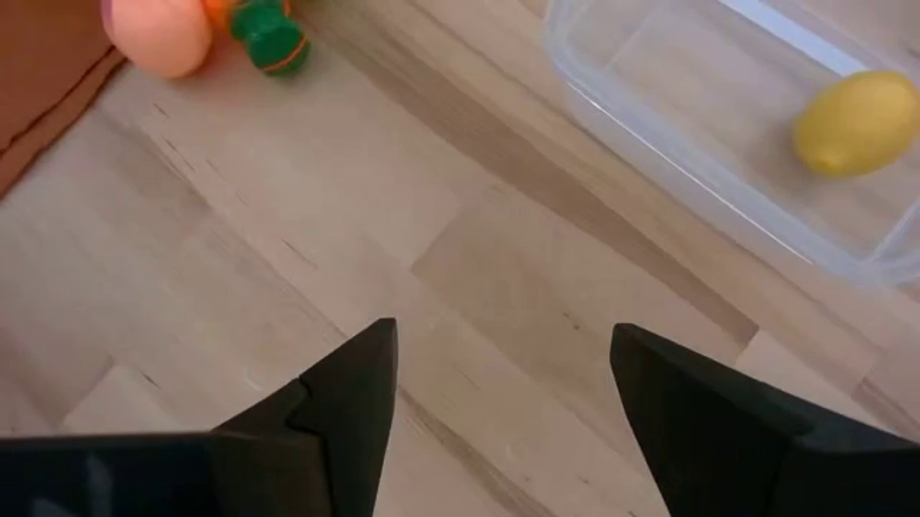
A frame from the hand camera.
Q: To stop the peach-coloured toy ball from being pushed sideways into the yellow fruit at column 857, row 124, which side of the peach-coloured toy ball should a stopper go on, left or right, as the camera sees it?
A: right
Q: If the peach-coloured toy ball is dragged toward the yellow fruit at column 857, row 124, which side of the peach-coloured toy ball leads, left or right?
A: right
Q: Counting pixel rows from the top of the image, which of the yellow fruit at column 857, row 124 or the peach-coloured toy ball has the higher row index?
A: the yellow fruit
